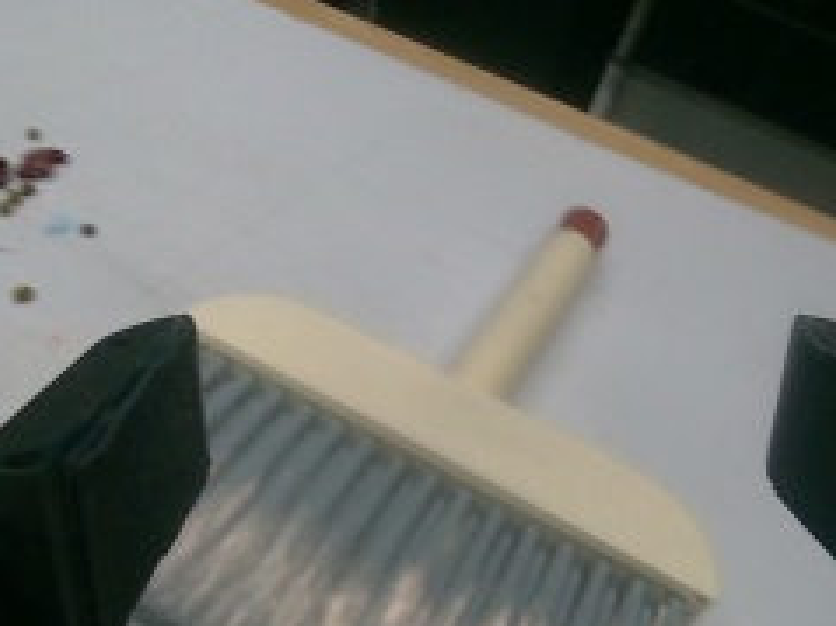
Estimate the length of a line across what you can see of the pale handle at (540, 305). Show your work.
Real size ≈ 2.2 cm
Edges: (512, 286), (558, 318)
Size in the image = √((558 - 512)² + (318 - 286)²) = 56 px
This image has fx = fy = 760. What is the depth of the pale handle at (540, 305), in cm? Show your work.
Depth = focal length × real size / size in the image = 760 × 2.2 / 56 = 29.9 cm
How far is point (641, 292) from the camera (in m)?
0.335
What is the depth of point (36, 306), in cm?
23.5
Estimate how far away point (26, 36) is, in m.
0.374
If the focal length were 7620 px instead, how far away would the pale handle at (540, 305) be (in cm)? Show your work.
Depth = focal length × real size / size in the image = 7620 × 2.2 / 56 = 299.4 cm
